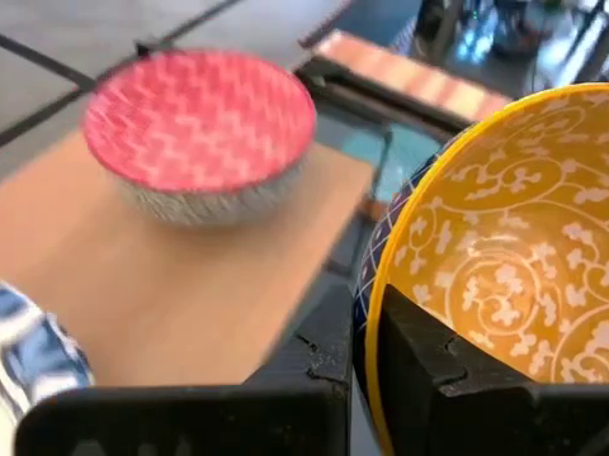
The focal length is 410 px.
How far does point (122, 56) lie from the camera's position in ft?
6.325

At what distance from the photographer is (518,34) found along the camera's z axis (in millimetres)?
2307

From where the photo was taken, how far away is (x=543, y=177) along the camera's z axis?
13.2cm

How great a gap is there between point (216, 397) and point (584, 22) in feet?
9.422

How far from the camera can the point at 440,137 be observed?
0.509 m

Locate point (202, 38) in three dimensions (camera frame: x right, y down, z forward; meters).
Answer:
(-0.537, -1.002, 2.197)

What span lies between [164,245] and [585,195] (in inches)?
8.01

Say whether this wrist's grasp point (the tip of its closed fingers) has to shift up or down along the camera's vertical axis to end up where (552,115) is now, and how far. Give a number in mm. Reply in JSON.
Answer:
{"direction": "up", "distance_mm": 52}

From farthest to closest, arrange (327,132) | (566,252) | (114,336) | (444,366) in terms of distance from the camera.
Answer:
1. (327,132)
2. (114,336)
3. (566,252)
4. (444,366)

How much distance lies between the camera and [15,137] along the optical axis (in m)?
1.541

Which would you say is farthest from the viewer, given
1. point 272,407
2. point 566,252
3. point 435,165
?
point 566,252

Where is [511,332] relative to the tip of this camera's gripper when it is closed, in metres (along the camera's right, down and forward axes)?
(0.056, 0.016, 0.030)

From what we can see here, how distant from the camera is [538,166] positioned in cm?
12.9

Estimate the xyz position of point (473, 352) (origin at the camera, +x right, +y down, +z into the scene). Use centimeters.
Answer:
(2.8, 2.1, 6.7)

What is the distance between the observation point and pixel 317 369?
0.062 meters

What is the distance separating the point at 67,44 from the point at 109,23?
0.948 feet

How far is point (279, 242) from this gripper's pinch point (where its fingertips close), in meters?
0.133

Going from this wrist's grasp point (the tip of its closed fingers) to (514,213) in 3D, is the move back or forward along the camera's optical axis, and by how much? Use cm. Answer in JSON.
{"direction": "forward", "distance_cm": 3.0}

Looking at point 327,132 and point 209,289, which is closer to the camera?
point 209,289

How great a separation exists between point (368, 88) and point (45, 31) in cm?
207.9

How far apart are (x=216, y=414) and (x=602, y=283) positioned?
15.3 cm

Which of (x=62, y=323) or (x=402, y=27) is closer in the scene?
(x=62, y=323)

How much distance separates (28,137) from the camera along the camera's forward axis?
5.049ft

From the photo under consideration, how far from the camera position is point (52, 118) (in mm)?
1622

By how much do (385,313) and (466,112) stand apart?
22.37 inches

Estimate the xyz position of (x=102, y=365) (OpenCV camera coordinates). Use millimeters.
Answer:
(-93, 64, 192)

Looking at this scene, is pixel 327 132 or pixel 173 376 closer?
pixel 173 376
